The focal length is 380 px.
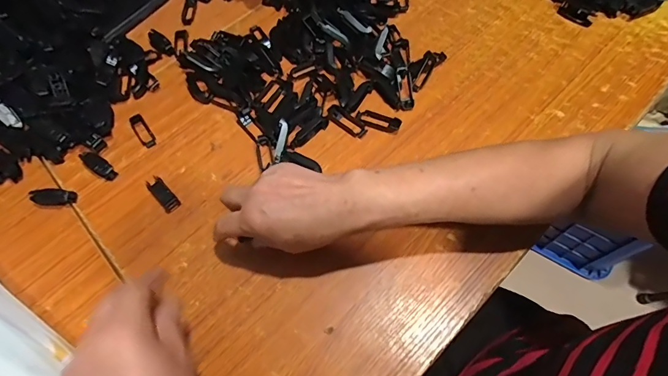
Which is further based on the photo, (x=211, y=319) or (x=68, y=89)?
(x=68, y=89)

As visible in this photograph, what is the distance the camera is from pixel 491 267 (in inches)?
15.04

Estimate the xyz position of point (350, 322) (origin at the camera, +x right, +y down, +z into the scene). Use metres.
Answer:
(0.016, 0.131, 0.371)

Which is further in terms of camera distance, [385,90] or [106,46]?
[106,46]

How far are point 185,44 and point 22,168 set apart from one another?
0.26 metres

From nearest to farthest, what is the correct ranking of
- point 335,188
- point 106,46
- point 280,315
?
point 335,188 → point 280,315 → point 106,46

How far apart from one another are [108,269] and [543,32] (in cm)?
61.5

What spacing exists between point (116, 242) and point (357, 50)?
0.38 meters

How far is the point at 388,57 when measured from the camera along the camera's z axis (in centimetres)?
51.2

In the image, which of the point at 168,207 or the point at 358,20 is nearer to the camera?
the point at 168,207

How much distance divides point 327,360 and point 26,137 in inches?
17.50

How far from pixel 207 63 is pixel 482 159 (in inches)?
14.63

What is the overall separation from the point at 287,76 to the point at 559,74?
35.1cm

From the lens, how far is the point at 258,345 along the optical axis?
0.36 m

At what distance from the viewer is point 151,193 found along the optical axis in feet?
1.46

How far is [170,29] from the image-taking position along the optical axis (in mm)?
559

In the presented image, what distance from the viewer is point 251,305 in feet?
1.25

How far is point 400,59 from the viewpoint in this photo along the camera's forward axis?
50.1 centimetres

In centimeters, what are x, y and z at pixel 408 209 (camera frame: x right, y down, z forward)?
(6.2, 1.8, 32.0)

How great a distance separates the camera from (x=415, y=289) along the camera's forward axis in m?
0.38

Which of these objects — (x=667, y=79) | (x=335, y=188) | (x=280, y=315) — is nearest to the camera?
(x=335, y=188)

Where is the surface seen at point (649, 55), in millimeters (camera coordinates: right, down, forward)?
(403, -169, 487)

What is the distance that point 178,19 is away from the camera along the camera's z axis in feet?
1.89
